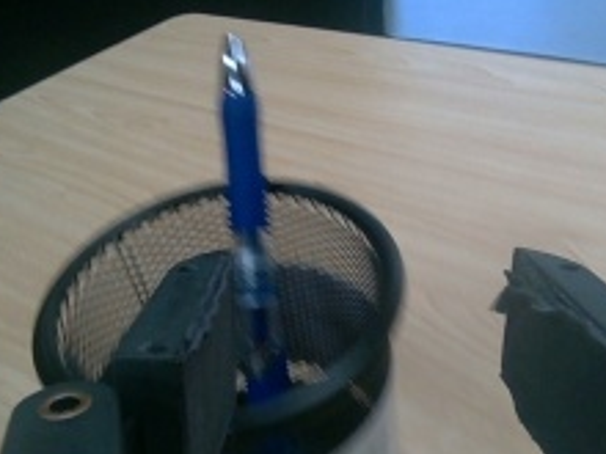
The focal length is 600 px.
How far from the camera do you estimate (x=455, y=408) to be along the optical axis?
0.222 m

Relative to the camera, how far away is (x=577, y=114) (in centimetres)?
38.3

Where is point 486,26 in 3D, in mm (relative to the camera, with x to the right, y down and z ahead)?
(561, -613, 1846)

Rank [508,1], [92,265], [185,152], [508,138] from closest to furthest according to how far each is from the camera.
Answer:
[92,265] < [508,138] < [185,152] < [508,1]

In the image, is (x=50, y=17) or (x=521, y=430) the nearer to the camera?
(x=521, y=430)

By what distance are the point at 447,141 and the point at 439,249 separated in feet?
0.344

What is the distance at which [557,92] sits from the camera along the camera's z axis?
16.08 inches

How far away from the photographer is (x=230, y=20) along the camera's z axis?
0.618 m

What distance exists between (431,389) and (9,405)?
177mm

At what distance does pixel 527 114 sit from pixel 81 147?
30.9 cm

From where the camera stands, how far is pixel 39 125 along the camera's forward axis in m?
0.475

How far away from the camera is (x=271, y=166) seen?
37.9 cm

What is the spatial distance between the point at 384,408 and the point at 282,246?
0.060 meters

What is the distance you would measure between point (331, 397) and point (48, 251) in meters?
0.256

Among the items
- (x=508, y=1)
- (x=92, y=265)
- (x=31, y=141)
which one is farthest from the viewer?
(x=508, y=1)

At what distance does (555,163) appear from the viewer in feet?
1.121

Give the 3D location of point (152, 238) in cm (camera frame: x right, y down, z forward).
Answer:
(-4.4, 0.3, 17.8)

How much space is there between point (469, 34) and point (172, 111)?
1.640 meters

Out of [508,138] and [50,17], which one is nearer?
[508,138]

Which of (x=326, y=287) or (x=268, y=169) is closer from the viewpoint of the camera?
(x=326, y=287)

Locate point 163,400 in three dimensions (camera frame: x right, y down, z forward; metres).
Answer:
(-0.016, 0.020, 0.069)

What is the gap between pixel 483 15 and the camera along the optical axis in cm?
183.2

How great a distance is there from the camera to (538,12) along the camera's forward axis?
173.2 cm
